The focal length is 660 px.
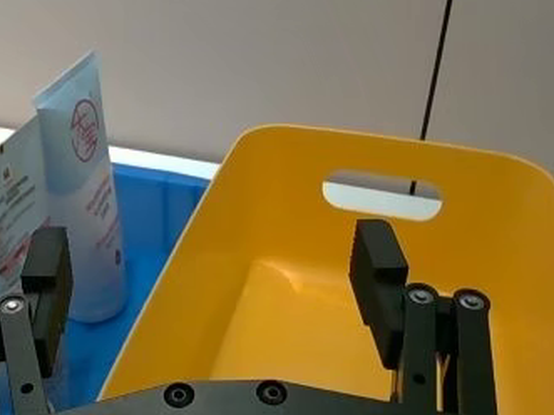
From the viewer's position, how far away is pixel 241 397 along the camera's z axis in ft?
0.397

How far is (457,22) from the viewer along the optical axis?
0.496 m

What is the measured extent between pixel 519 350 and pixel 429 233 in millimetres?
87

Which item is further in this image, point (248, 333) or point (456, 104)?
point (456, 104)

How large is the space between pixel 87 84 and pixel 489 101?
0.318 metres

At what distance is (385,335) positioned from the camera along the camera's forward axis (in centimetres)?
16.1

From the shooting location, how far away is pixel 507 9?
485mm

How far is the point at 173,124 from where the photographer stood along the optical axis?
1.979 ft

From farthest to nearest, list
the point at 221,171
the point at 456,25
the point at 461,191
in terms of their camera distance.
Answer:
the point at 456,25 → the point at 461,191 → the point at 221,171

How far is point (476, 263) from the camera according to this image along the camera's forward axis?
0.433 metres

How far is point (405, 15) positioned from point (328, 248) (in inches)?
7.29

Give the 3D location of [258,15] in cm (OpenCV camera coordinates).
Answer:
(-1.5, -15.4, 52.3)

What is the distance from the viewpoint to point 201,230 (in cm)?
35.8

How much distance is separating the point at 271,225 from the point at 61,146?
0.550ft

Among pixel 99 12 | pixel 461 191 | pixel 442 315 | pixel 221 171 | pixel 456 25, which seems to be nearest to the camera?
pixel 442 315

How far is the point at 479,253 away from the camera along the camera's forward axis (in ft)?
1.412

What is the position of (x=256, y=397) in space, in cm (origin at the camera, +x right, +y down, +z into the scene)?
(-0.4, 3.4, 12.1)

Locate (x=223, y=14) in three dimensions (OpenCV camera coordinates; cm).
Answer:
(-4.4, -15.8, 52.9)

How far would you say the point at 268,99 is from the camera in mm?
567

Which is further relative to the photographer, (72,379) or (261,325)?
(261,325)

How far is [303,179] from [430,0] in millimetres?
173

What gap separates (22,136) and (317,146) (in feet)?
0.624
